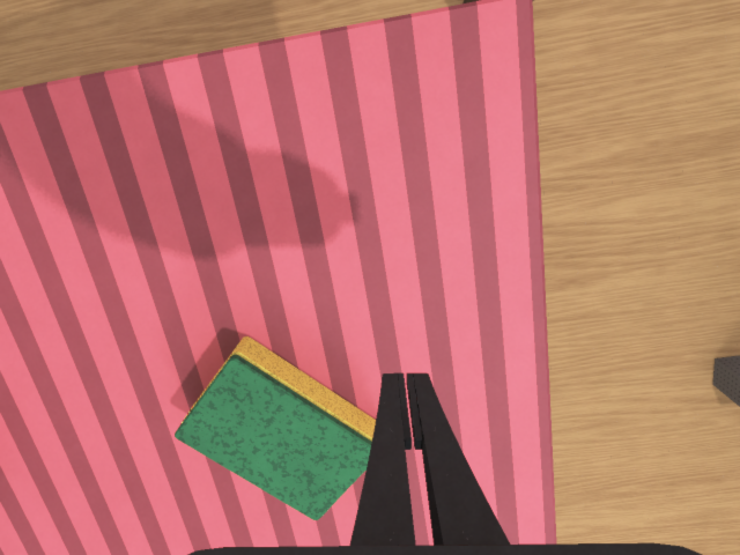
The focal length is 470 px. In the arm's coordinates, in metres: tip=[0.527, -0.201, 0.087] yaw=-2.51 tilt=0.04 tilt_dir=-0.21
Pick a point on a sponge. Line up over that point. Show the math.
Sponge: pixel (280, 430)
Spot straight below the gripper: (397, 274)
Offset right in the image: about -0.068 m
Offset up in the image: about -0.084 m
Image right, in the arm's axes = (cos(yaw), sin(yaw)) = (cos(-2.51), sin(-2.51)) = (-0.807, -0.590)
Image up, in the arm's axes = (-sin(yaw), cos(yaw)) = (0.590, -0.807)
Move = offset right * image right + offset up * image up = -0.068 * (-0.807, -0.590) + (-0.084) * (0.590, -0.807) = (0.005, 0.108) m
New position = tip + move = (0.527, -0.201) + (0.005, 0.108) = (0.532, -0.093) m
Length of the move = sqrt(0.005^2 + 0.108^2) = 0.108 m
Lined up before the move (within 0.02 m)? 0.108 >= 0.02, so no
